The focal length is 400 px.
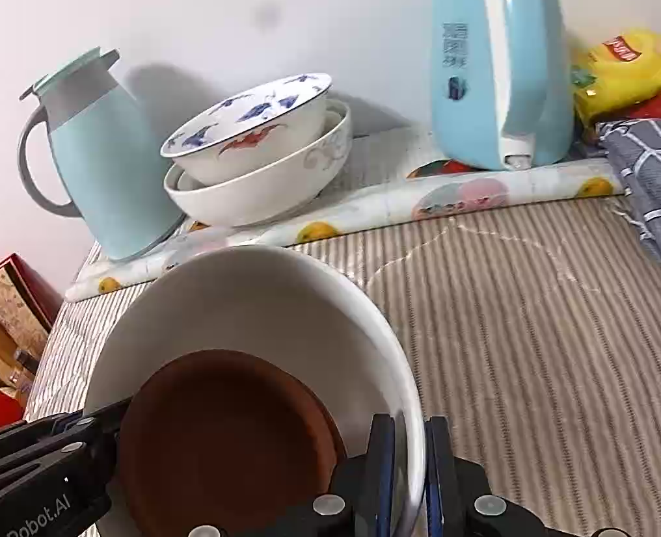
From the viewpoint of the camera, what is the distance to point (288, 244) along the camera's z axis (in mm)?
355

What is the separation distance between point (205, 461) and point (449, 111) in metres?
0.340

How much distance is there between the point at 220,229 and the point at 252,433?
29.7cm

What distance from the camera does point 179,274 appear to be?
135 mm

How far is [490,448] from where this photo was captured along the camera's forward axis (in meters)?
0.192

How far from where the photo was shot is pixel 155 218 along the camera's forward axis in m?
0.430

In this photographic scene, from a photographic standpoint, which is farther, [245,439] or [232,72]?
[232,72]

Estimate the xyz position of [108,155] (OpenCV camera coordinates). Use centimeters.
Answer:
(-23.8, -12.5, 36.7)

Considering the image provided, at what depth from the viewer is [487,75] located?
287 millimetres

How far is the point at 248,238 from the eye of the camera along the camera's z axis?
1.170ft

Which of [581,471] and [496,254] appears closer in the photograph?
[581,471]

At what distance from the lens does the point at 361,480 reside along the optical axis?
0.276ft

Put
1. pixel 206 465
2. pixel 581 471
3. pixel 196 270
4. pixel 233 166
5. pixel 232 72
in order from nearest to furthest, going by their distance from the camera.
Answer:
pixel 206 465 → pixel 196 270 → pixel 581 471 → pixel 233 166 → pixel 232 72

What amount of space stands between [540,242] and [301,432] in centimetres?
25.4

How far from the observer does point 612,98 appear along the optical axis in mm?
313

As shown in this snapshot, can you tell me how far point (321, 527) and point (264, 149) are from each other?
11.89 inches

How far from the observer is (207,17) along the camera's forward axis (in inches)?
15.29

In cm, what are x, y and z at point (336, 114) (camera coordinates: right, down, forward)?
(0.1, -15.6, 38.4)

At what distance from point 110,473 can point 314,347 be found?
0.084 m

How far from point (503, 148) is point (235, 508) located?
33.3 cm

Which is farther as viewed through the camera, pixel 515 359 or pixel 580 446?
pixel 515 359

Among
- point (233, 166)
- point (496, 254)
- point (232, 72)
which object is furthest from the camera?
point (232, 72)

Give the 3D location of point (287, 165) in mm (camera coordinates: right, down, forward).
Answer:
(-36, -82, 314)
